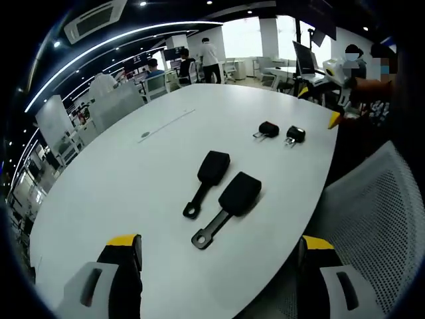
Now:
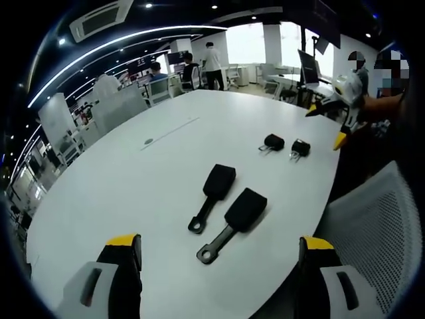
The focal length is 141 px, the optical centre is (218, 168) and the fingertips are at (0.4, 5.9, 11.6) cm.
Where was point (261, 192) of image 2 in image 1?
[254, 176]
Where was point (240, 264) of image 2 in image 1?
[236, 249]
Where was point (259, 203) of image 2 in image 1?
[253, 187]
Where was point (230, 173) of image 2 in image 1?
[224, 158]
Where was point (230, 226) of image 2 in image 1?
[225, 211]
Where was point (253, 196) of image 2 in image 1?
[247, 179]
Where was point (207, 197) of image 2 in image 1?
[201, 183]
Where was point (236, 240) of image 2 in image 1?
[231, 224]
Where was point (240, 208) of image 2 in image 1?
[235, 192]
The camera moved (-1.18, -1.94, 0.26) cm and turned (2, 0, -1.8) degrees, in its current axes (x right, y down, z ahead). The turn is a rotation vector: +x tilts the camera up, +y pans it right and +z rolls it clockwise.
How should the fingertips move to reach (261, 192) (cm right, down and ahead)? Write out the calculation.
Same point in image 1: (254, 176)
Lens distortion: small
With the camera's turn undone = (254, 176) rotated by (-2, 0, 1.8) degrees = (254, 182)
Disparity in y = 182 − 192 = -10 px
Pixels from centre = 182 − 168 = 14 px
Depth = (focal length × move down − pixels from centre × move ahead) / disparity = (141 × (-1.94) − 14 × 0.26) / (-10) = (-273.54 − 3.64) / (-10) = -277.18 / (-10) = 27.7 cm
Right of the camera ≈ 8.8 cm
Down from the camera ≈ 4.8 cm
Offset = (right, down, depth) − fingertips = (8.8, 4.8, 27.7) − (0.4, 5.9, 11.6) = (8.4, -1.1, 16.1) cm
Would the fingertips close on that exact spot? no
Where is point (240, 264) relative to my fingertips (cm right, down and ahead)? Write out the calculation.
Same point in image 1: (236, 249)
Lens distortion: too large to triangulate
Depth ≈ 18.6 cm
Right of the camera ≈ 3.4 cm
Down from the camera ≈ 15.3 cm
Offset = (right, down, depth) − fingertips = (3.4, 15.3, 18.6) − (0.4, 5.9, 11.6) = (3.0, 9.4, 7.0) cm
Would the fingertips close on that exact spot? no
